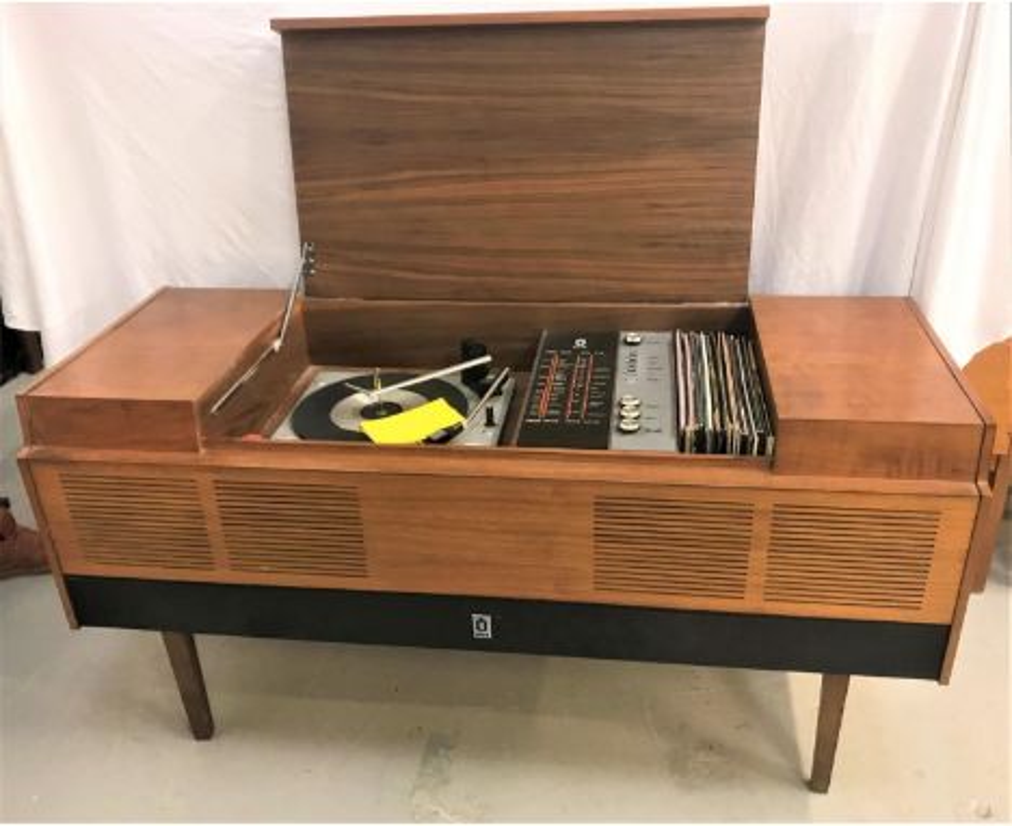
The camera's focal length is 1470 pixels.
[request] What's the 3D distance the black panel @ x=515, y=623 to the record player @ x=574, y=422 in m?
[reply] 0.31 meters.
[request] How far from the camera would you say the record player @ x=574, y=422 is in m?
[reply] 2.22 meters.
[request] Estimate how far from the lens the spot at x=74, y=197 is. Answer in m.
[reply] 2.71 meters.
